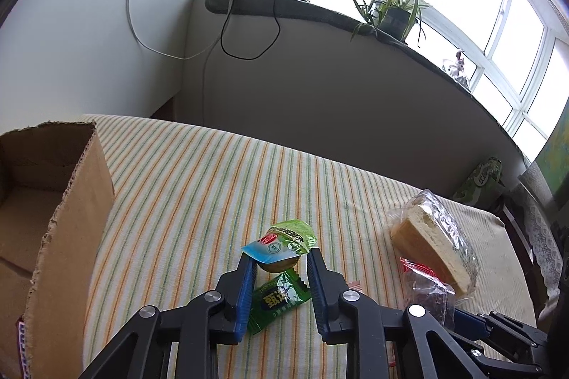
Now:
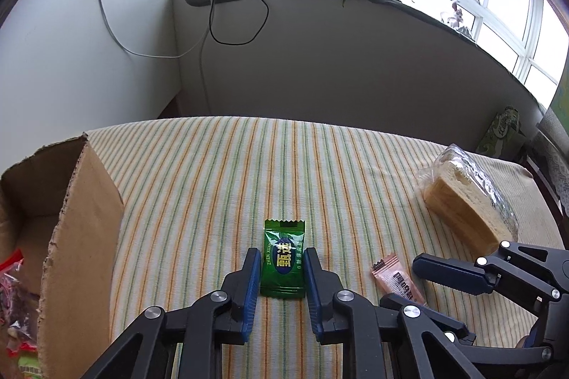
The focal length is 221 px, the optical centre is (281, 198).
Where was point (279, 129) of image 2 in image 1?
[268, 153]
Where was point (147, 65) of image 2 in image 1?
[154, 61]
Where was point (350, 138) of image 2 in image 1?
[331, 171]
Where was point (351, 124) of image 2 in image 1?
[335, 158]
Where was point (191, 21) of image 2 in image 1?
[205, 26]
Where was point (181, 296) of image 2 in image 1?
[159, 290]
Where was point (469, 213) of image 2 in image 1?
[431, 254]
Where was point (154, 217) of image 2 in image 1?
[142, 214]
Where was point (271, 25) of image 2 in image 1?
[279, 47]
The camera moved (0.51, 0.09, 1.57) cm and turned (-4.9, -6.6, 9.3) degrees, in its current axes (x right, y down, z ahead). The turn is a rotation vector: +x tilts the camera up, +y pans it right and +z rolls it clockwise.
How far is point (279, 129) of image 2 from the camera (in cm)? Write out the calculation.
In image 1: (268, 153)
Lens distortion: small
Without the rotation = (268, 153) rotated by (4.9, 6.6, -9.3) degrees = (285, 134)
Shift in x = 285 − 279 = 6 px, too small to triangulate
Depth by eye ≈ 20.2 cm
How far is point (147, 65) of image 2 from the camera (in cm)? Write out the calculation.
In image 1: (154, 61)
Lens distortion: too large to triangulate
Depth by eye ≈ 34.4 cm
